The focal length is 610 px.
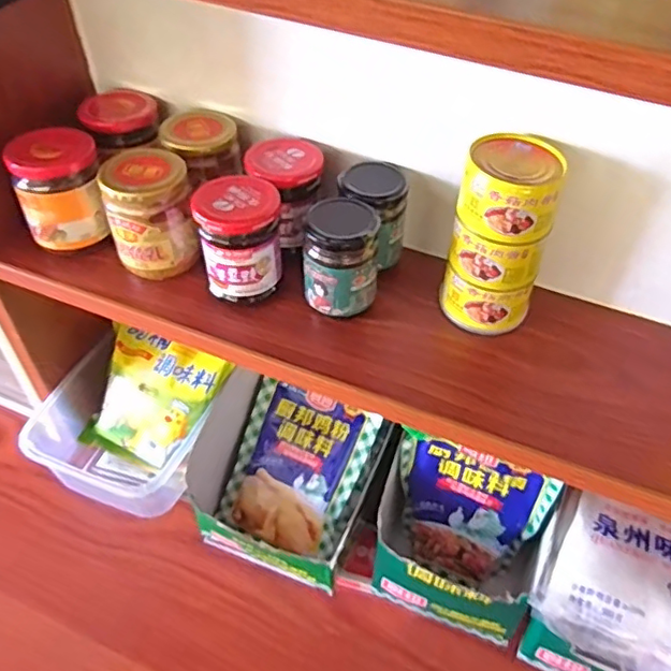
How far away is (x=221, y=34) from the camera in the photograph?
0.52 m

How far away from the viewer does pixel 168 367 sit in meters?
0.68

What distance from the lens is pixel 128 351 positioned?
0.70m

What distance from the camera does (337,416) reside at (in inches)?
25.56

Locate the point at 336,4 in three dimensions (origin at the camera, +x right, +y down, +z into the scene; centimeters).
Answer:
(0.0, -14.7, 25.8)

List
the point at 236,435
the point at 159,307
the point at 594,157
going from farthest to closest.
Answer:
1. the point at 236,435
2. the point at 159,307
3. the point at 594,157

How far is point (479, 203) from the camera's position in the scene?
16.15 inches

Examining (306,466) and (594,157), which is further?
(306,466)

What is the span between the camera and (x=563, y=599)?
1.611 feet

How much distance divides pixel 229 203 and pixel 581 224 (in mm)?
279

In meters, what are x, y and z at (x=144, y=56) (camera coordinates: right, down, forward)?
(-0.170, -0.251, 0.544)

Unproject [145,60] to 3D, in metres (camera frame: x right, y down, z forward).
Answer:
(-0.170, -0.248, 0.546)

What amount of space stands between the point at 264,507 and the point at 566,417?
0.34 meters

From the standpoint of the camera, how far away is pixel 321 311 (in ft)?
1.61

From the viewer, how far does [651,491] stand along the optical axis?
1.318ft

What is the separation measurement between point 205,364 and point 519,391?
1.175 feet

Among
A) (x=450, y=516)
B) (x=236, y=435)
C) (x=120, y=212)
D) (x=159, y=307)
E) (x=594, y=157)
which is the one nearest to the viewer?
(x=594, y=157)

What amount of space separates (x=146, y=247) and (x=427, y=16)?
0.32 meters

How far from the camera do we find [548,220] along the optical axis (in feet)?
1.35

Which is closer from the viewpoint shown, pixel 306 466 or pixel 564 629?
pixel 564 629

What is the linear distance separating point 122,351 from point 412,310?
35.4 centimetres

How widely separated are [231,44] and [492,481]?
0.46 m

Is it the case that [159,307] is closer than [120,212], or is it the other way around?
[120,212]
